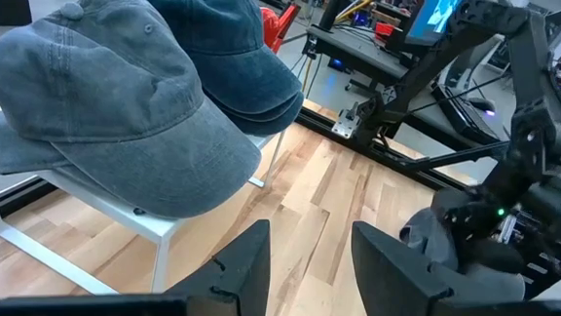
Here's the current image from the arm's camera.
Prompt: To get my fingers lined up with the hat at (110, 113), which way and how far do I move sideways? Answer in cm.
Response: Left: 13.8 cm

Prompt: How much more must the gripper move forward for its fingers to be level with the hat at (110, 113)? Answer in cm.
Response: 13.3 cm

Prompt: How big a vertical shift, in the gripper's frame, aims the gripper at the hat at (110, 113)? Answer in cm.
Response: Up: 2.2 cm

